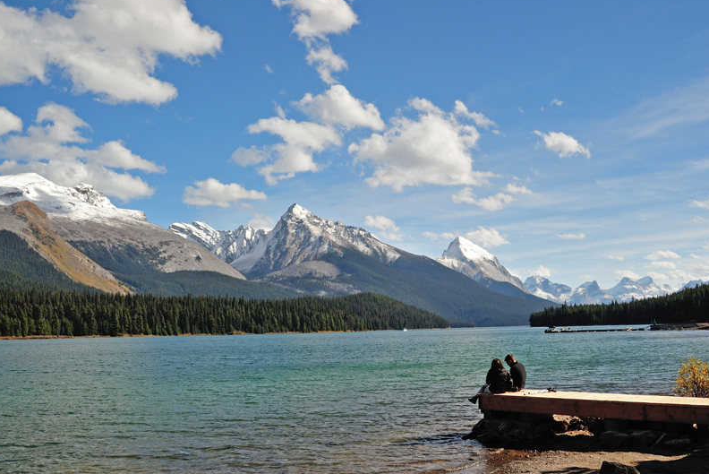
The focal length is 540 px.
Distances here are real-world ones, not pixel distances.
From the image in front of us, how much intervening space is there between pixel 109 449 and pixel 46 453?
2.27 metres

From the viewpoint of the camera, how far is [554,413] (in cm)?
2045

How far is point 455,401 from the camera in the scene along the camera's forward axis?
31.2 meters

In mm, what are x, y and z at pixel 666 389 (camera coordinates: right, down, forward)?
(18284, 8944, 30894)

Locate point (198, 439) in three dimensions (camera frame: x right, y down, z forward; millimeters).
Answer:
(-6679, 8713, 23304)

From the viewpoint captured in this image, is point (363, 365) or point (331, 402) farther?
point (363, 365)

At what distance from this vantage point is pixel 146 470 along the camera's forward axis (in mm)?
18352

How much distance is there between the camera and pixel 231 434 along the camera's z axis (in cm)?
2432

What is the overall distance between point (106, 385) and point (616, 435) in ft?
136

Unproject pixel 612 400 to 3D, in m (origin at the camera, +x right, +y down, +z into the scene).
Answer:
(9.45, 5.98, 19.35)

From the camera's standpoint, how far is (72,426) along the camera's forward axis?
90.4 feet

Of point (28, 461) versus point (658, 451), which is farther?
point (28, 461)

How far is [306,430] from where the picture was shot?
24.3 meters

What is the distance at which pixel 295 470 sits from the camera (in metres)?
17.7

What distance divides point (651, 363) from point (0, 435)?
2028 inches

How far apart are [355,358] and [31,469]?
59.8m

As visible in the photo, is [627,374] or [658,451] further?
[627,374]

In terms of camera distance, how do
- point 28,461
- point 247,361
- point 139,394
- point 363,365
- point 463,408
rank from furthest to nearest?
1. point 247,361
2. point 363,365
3. point 139,394
4. point 463,408
5. point 28,461

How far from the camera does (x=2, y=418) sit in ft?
99.1

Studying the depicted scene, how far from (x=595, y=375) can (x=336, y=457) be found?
97.0ft

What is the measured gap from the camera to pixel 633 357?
2378 inches

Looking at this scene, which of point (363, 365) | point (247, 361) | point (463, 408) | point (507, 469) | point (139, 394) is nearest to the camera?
point (507, 469)

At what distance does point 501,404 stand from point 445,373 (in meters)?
28.2
